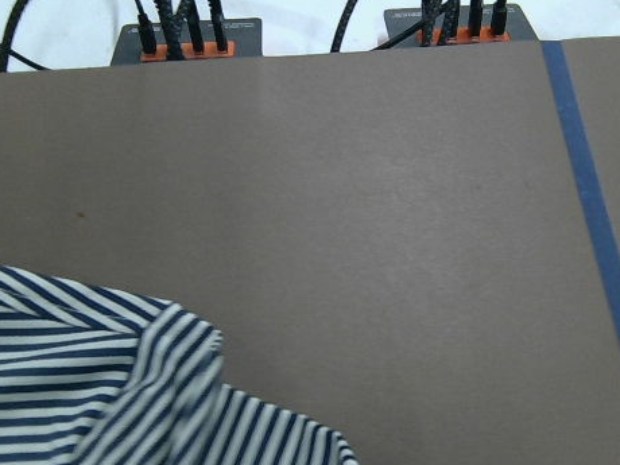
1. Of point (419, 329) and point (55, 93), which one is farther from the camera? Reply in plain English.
In terms of distance to the camera, between point (55, 93) and point (419, 329) the larger belongs to point (55, 93).
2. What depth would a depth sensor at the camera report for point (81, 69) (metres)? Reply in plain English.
From where the picture was taken, point (81, 69) is about 0.299 metres away.
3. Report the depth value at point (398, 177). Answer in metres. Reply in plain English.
Relative to the camera, point (398, 177) sits at a depth of 0.271 metres.
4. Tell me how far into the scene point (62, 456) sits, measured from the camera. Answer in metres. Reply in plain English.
The range from the camera to point (62, 456) is 0.218 metres.
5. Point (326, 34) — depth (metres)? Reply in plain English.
In camera coordinates, point (326, 34) has a depth of 0.442 metres.
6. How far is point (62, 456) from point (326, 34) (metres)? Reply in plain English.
Taking depth into account, point (62, 456) and point (326, 34) are 0.327 metres apart.
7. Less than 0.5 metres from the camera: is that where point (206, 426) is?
yep
